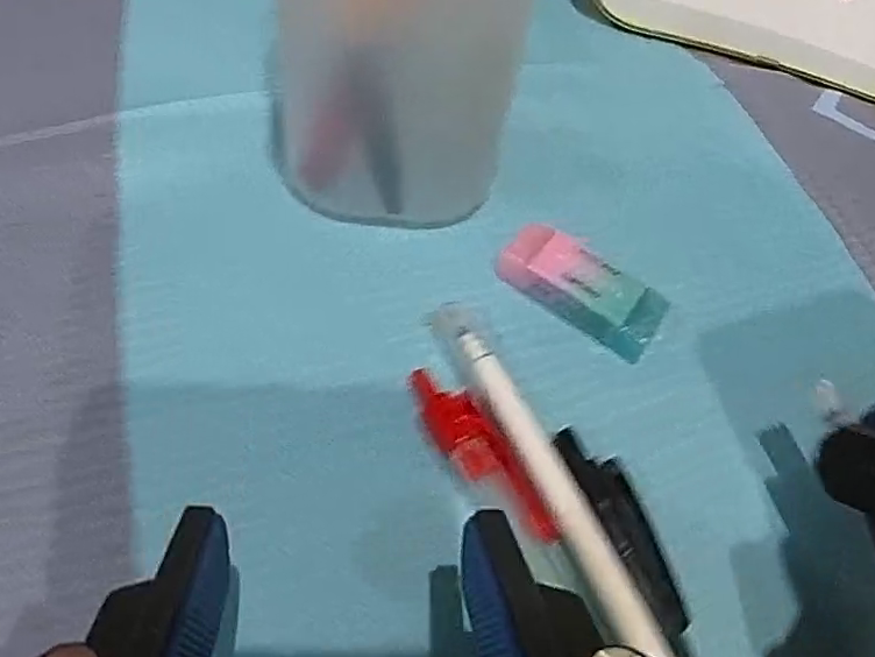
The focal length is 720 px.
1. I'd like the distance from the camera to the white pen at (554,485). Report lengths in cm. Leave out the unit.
15.4
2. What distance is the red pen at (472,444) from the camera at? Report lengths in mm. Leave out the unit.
165
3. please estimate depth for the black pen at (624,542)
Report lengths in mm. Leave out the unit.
150
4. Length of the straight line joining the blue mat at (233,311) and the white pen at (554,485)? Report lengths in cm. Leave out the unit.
9.5
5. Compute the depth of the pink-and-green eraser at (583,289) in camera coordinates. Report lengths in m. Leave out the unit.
0.187
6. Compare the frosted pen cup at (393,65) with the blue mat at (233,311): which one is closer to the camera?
frosted pen cup
